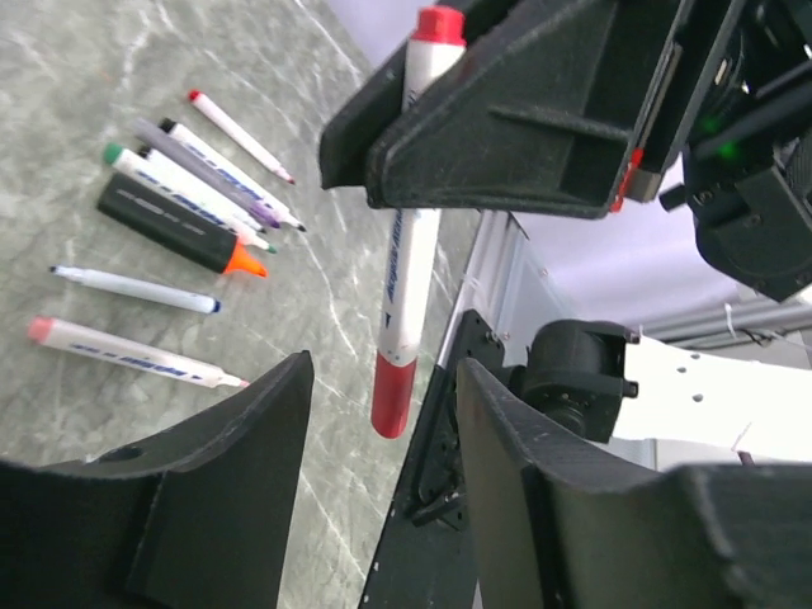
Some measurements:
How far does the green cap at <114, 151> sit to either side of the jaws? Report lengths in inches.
Left by 6 in.
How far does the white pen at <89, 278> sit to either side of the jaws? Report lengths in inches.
Left by 6 in.
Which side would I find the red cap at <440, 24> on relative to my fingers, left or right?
Right.
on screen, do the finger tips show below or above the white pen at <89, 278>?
Below.
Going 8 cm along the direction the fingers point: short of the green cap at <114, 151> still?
Yes.
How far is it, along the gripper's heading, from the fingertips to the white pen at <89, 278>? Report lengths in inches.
Roughly 3 in.
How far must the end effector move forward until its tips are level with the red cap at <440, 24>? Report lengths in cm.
Roughly 4 cm.
